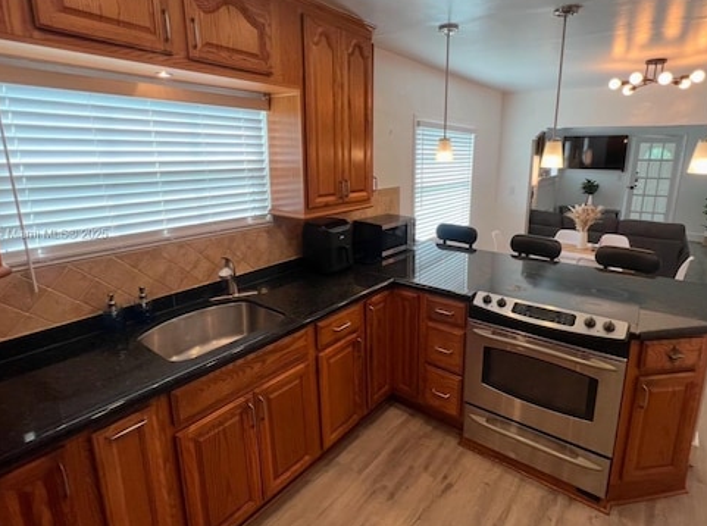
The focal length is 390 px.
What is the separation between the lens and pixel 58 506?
130 cm

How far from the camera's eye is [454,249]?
3047 millimetres

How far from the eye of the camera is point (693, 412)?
172 cm

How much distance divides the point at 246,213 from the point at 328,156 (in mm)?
593

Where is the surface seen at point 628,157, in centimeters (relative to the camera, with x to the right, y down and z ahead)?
(567, -216, 721)

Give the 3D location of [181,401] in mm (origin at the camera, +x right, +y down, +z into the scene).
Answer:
(-598, 487, 1510)

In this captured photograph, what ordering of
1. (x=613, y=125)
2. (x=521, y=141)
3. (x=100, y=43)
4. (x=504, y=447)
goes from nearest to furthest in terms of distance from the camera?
(x=100, y=43)
(x=504, y=447)
(x=613, y=125)
(x=521, y=141)

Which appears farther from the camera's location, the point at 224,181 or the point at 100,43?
the point at 224,181

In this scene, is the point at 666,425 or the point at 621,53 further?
the point at 621,53

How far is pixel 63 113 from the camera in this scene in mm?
1638

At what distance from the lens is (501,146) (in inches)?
192

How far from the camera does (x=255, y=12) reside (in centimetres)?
176

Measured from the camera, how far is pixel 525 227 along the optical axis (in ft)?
16.4

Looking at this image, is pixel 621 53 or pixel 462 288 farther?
pixel 621 53

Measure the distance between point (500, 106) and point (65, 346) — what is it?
489 cm

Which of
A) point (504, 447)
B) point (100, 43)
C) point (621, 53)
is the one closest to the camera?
point (100, 43)

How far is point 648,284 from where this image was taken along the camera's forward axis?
7.03ft

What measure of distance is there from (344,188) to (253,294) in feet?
2.72

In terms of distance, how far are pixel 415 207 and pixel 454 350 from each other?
1765 mm

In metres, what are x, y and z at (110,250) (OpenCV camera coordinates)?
(-1.05, -0.07, 1.84)

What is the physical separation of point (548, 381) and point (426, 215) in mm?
2286

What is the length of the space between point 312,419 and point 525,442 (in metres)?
1.12

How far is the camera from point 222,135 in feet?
7.11
